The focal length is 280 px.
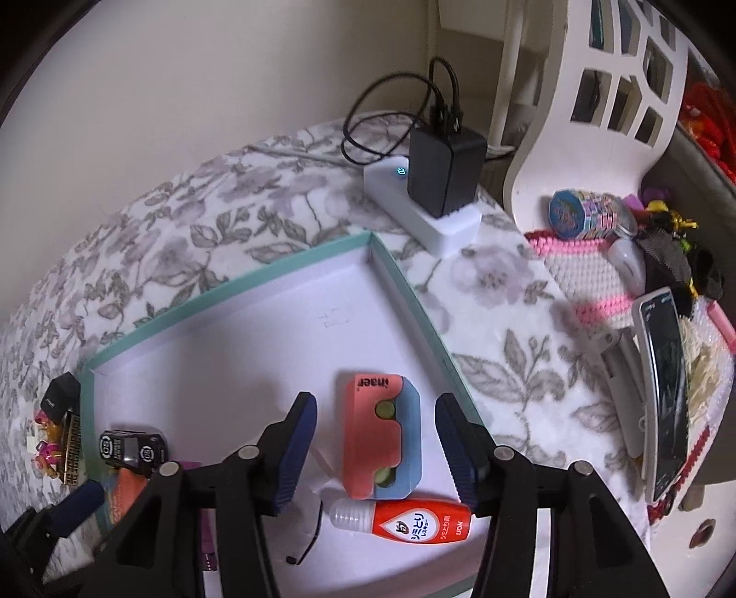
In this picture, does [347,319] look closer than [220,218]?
Yes

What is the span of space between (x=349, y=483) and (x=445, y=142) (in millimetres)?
198

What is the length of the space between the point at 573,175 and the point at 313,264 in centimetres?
28.3

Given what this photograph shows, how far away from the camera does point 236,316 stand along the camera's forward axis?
19.5 cm

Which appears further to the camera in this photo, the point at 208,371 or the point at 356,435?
the point at 208,371

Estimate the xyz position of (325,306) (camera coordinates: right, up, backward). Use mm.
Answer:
(-33, 12, -196)

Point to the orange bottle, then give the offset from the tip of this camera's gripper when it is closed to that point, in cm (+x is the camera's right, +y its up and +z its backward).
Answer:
(414, 517), offset (1.9, -6.0, 1.3)

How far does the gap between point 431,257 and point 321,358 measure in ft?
0.374

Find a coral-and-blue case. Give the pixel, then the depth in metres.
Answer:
(384, 437), 0.136 metres

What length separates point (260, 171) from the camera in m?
0.289

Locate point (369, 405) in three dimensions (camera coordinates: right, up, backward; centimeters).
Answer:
(-0.2, -4.3, -14.3)

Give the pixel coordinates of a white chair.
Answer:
[584, 133]

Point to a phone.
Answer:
(667, 404)

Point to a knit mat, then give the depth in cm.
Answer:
[584,275], 22.0 cm

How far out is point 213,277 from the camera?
216 mm

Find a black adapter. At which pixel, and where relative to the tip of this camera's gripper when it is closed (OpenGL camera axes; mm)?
[444,176], offset (45, 131, -32)

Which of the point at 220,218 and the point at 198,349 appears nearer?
the point at 198,349

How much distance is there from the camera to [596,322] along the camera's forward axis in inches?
7.65

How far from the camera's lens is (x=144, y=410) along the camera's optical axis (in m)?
0.161

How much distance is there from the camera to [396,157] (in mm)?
240

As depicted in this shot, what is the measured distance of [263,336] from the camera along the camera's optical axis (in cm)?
18.7

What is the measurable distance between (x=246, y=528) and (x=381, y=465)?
0.303 ft

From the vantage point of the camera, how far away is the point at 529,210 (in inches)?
9.62
